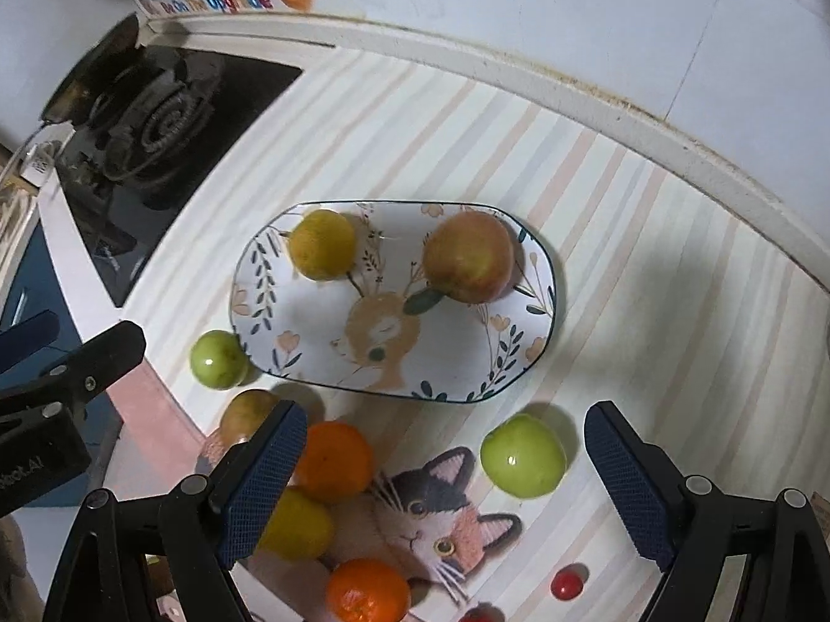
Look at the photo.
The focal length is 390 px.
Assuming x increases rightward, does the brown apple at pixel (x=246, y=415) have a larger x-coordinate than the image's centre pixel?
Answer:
no
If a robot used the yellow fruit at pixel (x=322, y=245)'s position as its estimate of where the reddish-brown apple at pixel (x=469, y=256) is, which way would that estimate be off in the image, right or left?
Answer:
left
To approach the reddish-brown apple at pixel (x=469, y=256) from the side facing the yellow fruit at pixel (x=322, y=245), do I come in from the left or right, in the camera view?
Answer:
left
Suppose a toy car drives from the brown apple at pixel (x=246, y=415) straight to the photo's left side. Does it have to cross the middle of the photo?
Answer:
no
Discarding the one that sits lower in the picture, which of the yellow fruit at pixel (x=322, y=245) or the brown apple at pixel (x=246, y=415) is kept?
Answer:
the yellow fruit
